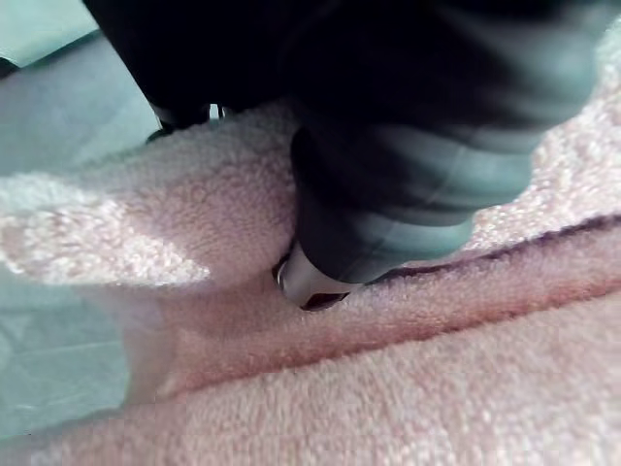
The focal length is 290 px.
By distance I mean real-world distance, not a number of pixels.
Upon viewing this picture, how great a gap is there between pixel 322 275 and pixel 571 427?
85mm

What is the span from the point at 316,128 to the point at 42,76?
0.181 metres

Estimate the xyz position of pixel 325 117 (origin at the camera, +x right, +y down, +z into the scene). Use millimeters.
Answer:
(2, -27, 63)

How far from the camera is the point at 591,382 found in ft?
0.296

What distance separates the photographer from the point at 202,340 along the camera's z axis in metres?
0.131

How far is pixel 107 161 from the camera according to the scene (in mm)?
92

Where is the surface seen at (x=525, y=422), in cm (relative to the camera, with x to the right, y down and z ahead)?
(6.1, 5.3, 8.6)

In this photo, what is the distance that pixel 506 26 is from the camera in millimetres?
40

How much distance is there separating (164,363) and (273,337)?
5.3 cm

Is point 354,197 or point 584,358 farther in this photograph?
point 584,358

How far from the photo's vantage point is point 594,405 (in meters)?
0.087

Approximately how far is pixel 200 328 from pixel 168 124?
3.30 inches

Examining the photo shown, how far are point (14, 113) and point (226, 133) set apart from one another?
0.143 metres

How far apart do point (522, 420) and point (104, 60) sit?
24.2cm

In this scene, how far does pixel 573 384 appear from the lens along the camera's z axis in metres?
0.090

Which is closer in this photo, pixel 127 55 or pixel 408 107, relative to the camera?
pixel 408 107

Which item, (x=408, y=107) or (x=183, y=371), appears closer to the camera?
(x=408, y=107)

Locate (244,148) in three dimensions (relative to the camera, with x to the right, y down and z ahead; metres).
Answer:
(-0.023, -0.029, 0.091)

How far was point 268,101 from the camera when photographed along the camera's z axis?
0.286ft

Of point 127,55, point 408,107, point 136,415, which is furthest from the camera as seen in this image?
point 136,415

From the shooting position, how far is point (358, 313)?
105mm

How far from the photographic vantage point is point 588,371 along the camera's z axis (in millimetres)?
92

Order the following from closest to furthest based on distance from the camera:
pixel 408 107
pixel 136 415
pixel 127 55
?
pixel 408 107, pixel 127 55, pixel 136 415
